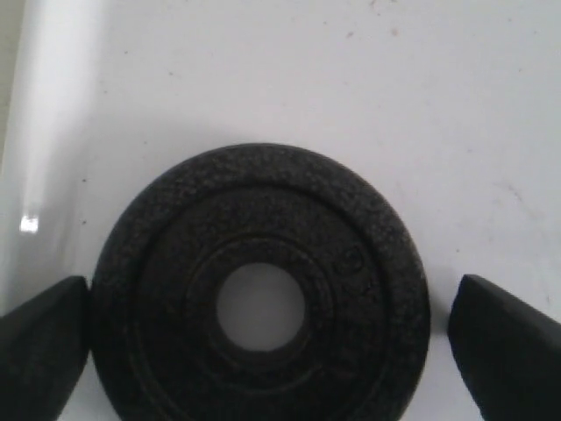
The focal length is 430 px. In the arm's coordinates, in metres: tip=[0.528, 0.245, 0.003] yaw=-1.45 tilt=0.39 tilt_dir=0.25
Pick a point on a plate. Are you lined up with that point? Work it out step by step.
Plate: pixel (351, 290)
Where the gripper would land: (277, 304)
Offset right in the picture ~ 0.020 m
Offset up in the picture ~ 0.007 m
Picture right, in the arm's axes = (cos(yaw), sin(yaw)) = (cos(-1.45), sin(-1.45)) = (0.121, -0.993)
Picture up, in the arm's axes = (-sin(yaw), cos(yaw)) = (0.993, 0.121)
Move = offset right * picture right + offset up * picture up = 0.020 * (0.121, -0.993) + 0.007 * (0.993, 0.121) = (0.009, -0.019) m
Target = tip + move = (0.528, 0.245) + (0.009, -0.019) = (0.537, 0.226) m
Length of the move = sqrt(0.009**2 + (-0.019)**2) = 0.021 m
Lined up (within 0.02 m)? 0.021 >= 0.02, so no
